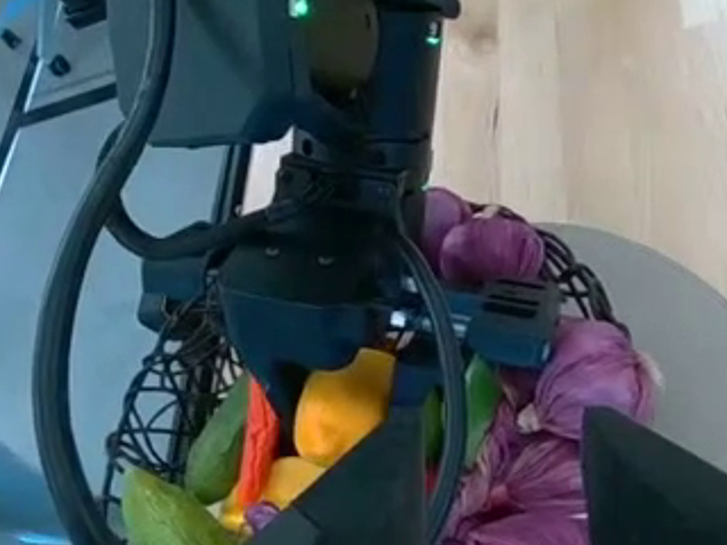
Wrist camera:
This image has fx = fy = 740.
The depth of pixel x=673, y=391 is 41 cm.
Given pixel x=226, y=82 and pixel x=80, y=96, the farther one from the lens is pixel x=80, y=96.
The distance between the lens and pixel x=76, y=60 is 269 cm.
